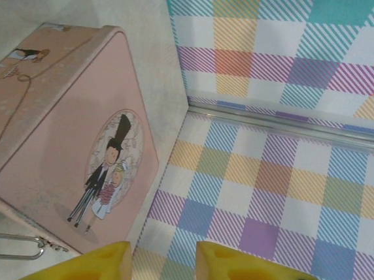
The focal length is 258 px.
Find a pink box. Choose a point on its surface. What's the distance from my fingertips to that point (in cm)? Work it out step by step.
Where the fingertips would meet: pixel (163, 254), depth: about 9.3 cm
Pink box: pixel (67, 131), depth: about 19.7 cm
Ahead = object depth - fingertip depth = 19.7 - 9.3 = 10.4 cm
Right of the fingertips: about -7.3 cm
Down from the fingertips: about -5.6 cm
Total distance = sqrt(ahead^2 + right^2 + down^2) = sqrt(10.4^2 + (-7.3)^2 + (-5.6)^2) = 13.9 cm
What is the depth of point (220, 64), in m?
0.645
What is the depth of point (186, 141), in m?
0.833
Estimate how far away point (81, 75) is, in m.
0.195
